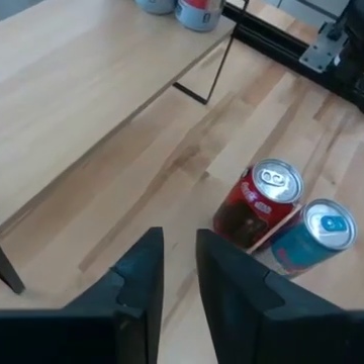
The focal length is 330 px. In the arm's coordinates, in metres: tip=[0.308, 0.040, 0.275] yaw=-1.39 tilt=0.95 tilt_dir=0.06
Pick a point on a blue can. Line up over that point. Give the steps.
Blue can: pixel (305, 242)
Where the gripper would land: (116, 351)
Offset right in the image ≈ 0.162 m
Offset up in the image ≈ 0.079 m
Image right, in the arm's axes = (cos(yaw), sin(yaw)) = (cos(-1.39), sin(-1.39)) = (0.180, -0.984)
Image up, in the arm's axes = (-sin(yaw), cos(yaw)) = (0.984, 0.180)
Move = offset right × image right + offset up × image up = 0.162 × (0.180, -0.984) + 0.079 × (0.984, 0.180) = (0.107, -0.145) m
Goal = tip + move = (0.308, 0.040) + (0.107, -0.145) = (0.415, -0.105) m
Distance to move = √(0.107² + (-0.145)²) = 0.180 m
Lined up before the move (within 0.02 m)? 0.180 ≥ 0.02, so no
